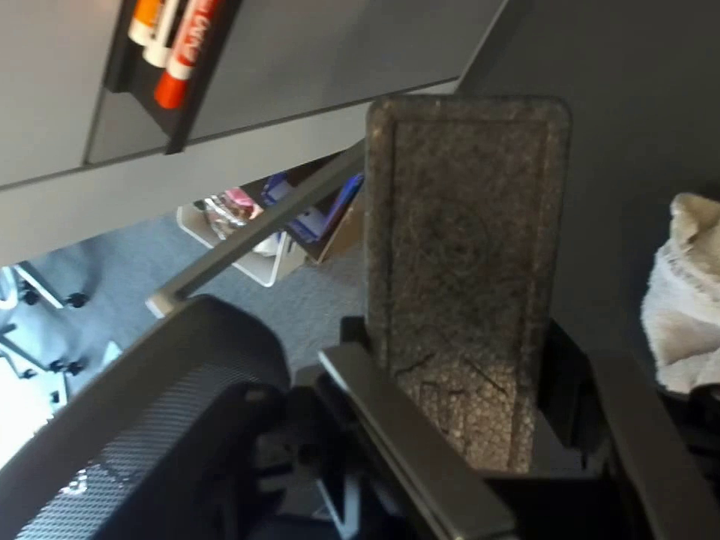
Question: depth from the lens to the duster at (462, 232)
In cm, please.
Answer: 14.5 centimetres

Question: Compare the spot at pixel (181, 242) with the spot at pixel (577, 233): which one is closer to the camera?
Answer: the spot at pixel (577, 233)

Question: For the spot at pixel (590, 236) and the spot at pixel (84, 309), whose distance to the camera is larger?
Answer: the spot at pixel (84, 309)

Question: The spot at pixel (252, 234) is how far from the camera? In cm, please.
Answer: 31.7 centimetres

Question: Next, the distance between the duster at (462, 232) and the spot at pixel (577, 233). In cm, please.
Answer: 29.2 centimetres

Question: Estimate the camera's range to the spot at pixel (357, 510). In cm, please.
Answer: 10.3 centimetres

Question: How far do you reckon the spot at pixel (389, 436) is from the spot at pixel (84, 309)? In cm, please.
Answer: 253.2 centimetres

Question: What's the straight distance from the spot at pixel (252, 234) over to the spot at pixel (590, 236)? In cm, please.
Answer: 24.3 centimetres

